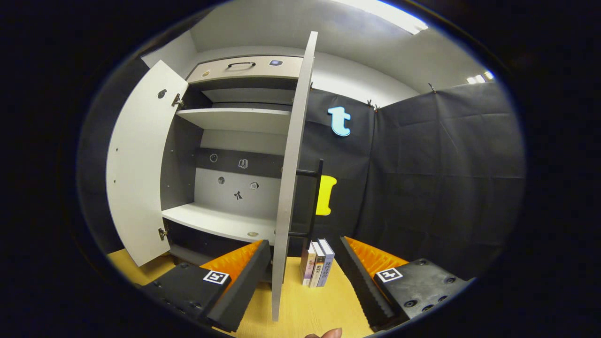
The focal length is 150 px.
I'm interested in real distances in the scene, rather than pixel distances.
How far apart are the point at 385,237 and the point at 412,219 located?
0.248 metres

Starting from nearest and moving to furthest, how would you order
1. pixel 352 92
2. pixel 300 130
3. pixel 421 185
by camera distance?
1. pixel 300 130
2. pixel 421 185
3. pixel 352 92

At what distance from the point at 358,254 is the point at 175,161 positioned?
681 millimetres

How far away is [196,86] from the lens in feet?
1.328

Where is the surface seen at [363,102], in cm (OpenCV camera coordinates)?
(58.1, -76.0, 120.0)

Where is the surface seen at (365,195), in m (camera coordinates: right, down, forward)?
(0.503, 0.202, 1.096)

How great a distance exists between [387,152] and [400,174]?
23.3 cm

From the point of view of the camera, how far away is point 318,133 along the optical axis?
1.068 metres

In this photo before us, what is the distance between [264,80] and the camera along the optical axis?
0.444 meters

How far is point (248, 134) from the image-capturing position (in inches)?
27.22

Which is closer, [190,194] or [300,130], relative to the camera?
[300,130]

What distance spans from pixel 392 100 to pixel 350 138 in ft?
3.424

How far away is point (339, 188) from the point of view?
42.66 inches

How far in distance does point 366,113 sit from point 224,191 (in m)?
1.292

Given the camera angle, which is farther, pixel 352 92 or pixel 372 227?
pixel 352 92

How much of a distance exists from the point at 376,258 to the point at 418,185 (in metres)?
0.878

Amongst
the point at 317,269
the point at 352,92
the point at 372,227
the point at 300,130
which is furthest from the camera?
the point at 352,92

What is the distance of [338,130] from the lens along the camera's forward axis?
3.548ft

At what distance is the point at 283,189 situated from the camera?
162 millimetres

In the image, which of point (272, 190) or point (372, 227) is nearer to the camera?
point (272, 190)

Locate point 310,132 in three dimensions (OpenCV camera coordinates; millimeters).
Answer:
(60, -334, 1056)

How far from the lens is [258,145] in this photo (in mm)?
700

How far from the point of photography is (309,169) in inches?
41.30
